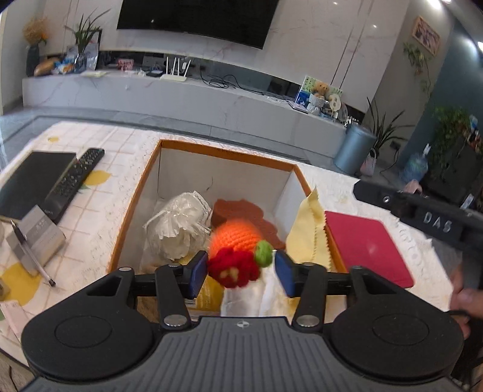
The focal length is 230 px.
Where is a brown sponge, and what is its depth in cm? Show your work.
Position in the image: (238, 207)
Endpoints: (214, 210), (275, 227)
Span in pixels = √((275 - 214)² + (227 - 210)²) = 63 px
True span ≈ 8.7 cm
Depth = focal length × true span / span in pixels = 230 × 8.7 / 63 = 31.8 cm
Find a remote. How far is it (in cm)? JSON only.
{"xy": [75, 180], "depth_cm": 30.3}
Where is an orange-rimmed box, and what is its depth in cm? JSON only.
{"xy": [229, 154], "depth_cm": 29.8}
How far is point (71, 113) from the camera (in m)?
1.247
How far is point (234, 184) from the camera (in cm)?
32.8
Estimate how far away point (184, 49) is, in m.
1.375
